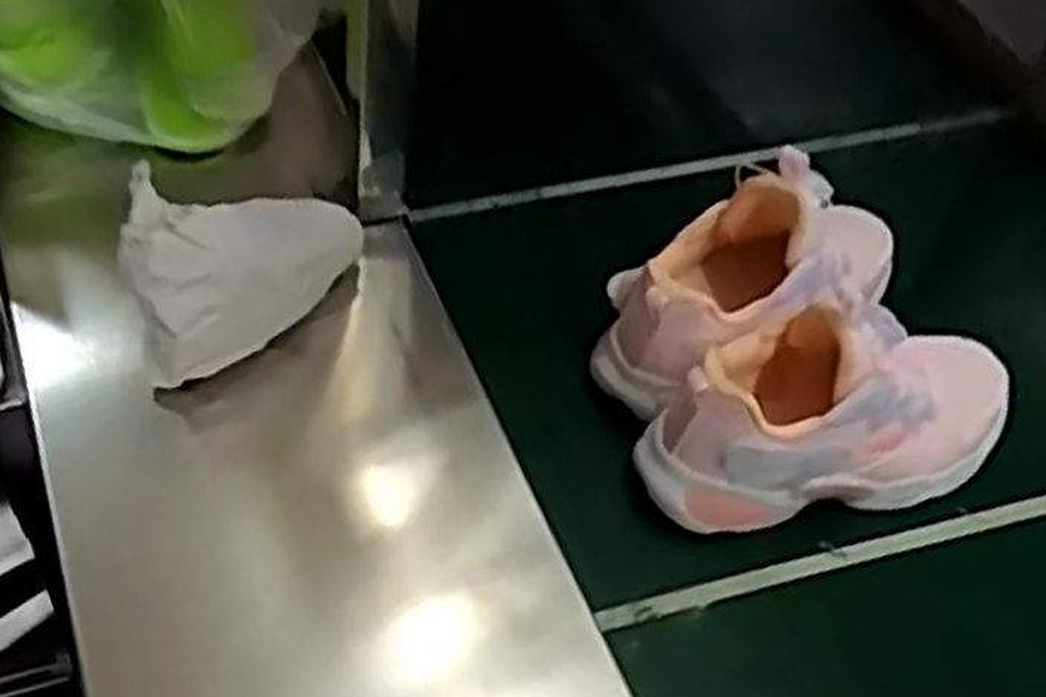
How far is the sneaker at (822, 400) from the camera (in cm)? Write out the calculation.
Edge pixels: (634, 448), (1010, 391)
Physical size across the line of sight ~ 20.0 cm
Size in the image = sqrt((1010 - 634)**2 + (448 - 391)**2) = 380 px
Focal length ~ 1160 px
Distance = focal length * physical size / size in the image = 1160 * 20.0 / 380 = 61.1 cm
